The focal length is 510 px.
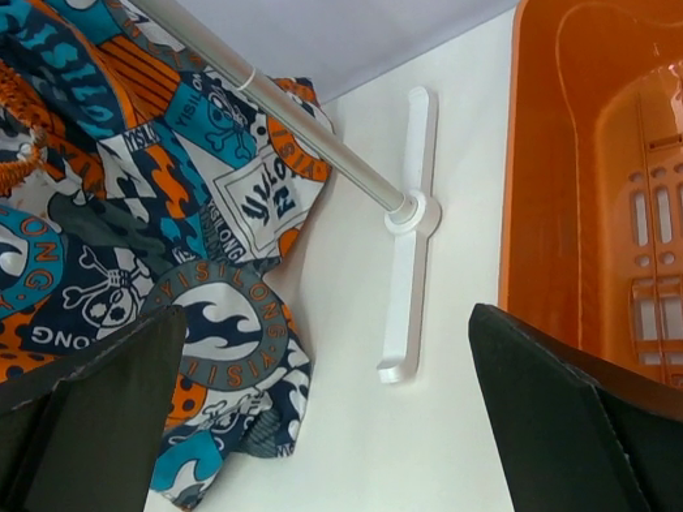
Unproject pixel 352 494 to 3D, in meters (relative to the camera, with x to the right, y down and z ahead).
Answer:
(0.010, 0.221, 0.475)

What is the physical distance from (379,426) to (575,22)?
38.7 centimetres

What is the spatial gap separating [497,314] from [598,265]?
0.30 metres

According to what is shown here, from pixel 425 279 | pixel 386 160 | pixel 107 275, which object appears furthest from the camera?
pixel 386 160

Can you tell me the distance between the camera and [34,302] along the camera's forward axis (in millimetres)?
405

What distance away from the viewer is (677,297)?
1.196ft

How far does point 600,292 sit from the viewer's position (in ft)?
1.25

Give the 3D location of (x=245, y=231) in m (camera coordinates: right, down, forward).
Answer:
(-0.110, -0.029, 0.585)

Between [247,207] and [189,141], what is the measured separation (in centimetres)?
9.8

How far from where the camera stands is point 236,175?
58.8 cm

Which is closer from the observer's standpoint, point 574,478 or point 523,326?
point 574,478

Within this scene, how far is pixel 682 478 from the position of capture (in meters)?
0.06

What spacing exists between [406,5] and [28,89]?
47.8 cm

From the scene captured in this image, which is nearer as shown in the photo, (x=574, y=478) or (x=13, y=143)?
(x=574, y=478)

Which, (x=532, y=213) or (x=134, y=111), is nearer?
(x=532, y=213)

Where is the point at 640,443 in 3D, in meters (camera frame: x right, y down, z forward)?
(0.041, 0.025, 0.070)

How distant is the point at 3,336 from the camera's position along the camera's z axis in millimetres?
391

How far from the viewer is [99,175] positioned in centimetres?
47.2

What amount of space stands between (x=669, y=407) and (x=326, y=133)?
1.350ft

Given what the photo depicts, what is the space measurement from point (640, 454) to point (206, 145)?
54.7 cm

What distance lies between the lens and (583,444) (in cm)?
8.6

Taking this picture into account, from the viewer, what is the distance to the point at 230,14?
716 mm

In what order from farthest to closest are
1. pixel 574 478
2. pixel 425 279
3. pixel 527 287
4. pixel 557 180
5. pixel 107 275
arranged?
pixel 425 279 → pixel 107 275 → pixel 557 180 → pixel 527 287 → pixel 574 478
